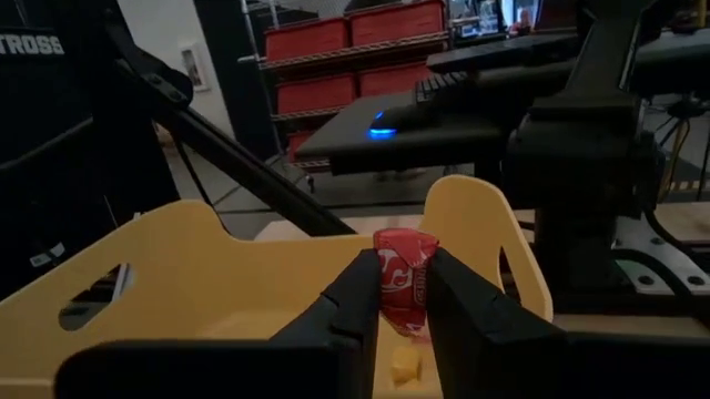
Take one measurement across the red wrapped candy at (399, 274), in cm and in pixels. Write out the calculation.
Actual size: about 2.7 cm
Opposite edges: (391, 324), (408, 228)
Apparent size = sqrt((408 - 391)^2 + (324 - 228)^2) = 97 px
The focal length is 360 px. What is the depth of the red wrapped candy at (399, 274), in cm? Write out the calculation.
Distance = focal length * actual size / apparent size = 360 * 2.7 / 97 = 10.0 cm
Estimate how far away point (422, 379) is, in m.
0.24
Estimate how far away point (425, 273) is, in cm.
9.4
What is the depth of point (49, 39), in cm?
41.7
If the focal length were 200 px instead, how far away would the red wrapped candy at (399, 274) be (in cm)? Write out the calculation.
Distance = focal length * actual size / apparent size = 200 * 2.7 / 97 = 5.6 cm
